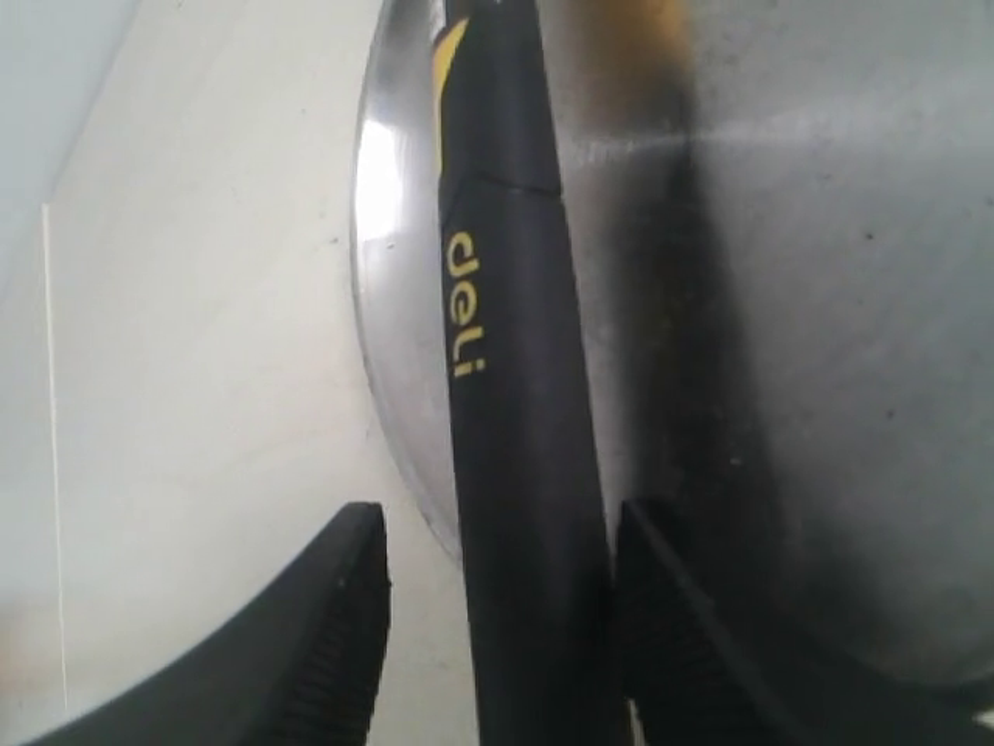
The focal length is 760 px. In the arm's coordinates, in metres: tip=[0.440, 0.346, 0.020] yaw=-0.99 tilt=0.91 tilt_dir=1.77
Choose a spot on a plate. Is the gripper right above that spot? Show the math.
Plate: pixel (775, 311)
Going straight down, the gripper lands at: (504, 559)
Offset right in the image ≈ 0.021 m
Offset up in the image ≈ 0.039 m
Image right, in the arm's axes = (cos(yaw), sin(yaw)) = (cos(-0.99), sin(-0.99)) = (0.549, -0.836)
Image up, in the arm's axes = (-sin(yaw), cos(yaw)) = (0.836, 0.549)
Move = offset right × image right + offset up × image up = 0.021 × (0.549, -0.836) + 0.039 × (0.836, 0.549) = (0.044, 0.004) m
Target = tip + move = (0.440, 0.346) + (0.044, 0.004) = (0.484, 0.350) m
Distance to move = √(0.044² + 0.004²) = 0.044 m
Lined up (within 0.02 m)? 0.044 ≥ 0.02, so no
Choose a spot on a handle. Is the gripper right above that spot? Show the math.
Handle: pixel (514, 389)
Going straight down, the gripper lands at: (504, 559)
Offset right in the image ≈ 0.001 m
Offset up in the image ≈ 0.027 m
Image right, in the arm's axes = (cos(yaw), sin(yaw)) = (cos(-0.99), sin(-0.99)) = (0.549, -0.836)
Image up, in the arm's axes = (-sin(yaw), cos(yaw)) = (0.836, 0.549)
Move = offset right × image right + offset up × image up = 0.001 × (0.549, -0.836) + 0.027 × (0.836, 0.549) = (0.023, 0.014) m
Target = tip + move = (0.440, 0.346) + (0.023, 0.014) = (0.463, 0.360) m
Distance to move = √(0.023² + 0.014²) = 0.027 m
Lined up (within 0.02 m)? 0.027 ≥ 0.02, so no
